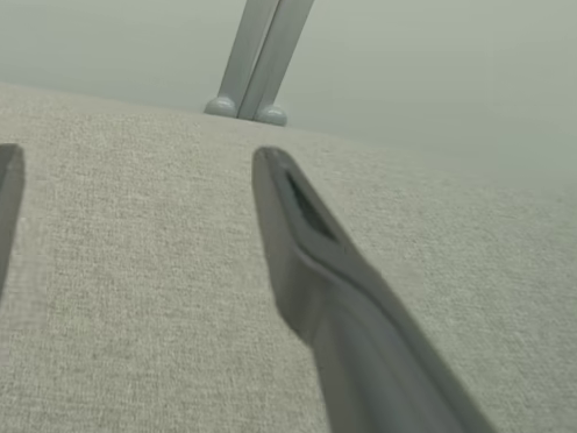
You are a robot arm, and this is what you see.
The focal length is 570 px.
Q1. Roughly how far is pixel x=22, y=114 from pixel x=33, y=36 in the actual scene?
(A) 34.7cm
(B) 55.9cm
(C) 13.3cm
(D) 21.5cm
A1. A

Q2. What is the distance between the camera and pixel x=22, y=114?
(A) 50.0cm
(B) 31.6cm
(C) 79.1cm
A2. B

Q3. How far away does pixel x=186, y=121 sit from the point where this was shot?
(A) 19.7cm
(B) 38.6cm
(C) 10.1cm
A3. B

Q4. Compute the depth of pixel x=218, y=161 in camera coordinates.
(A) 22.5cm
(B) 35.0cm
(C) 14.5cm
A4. B

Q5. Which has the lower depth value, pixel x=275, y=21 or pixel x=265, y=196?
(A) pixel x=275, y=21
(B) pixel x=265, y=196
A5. B

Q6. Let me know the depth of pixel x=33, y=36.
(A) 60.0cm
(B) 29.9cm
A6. A

